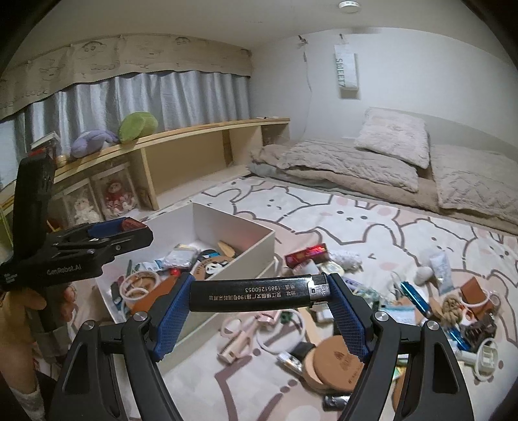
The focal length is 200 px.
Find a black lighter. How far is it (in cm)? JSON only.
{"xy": [253, 293], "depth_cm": 10.3}
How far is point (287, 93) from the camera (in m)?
1.19
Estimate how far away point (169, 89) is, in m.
0.85
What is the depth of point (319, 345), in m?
0.23
